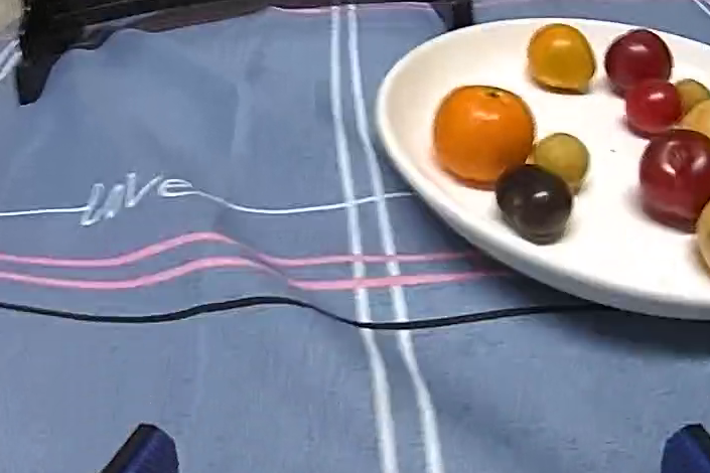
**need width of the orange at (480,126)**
Approximately 4.3 cm.

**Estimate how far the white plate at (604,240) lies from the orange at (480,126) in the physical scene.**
Best guess: 6.9 cm.

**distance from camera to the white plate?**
I'd estimate 24.5 cm.

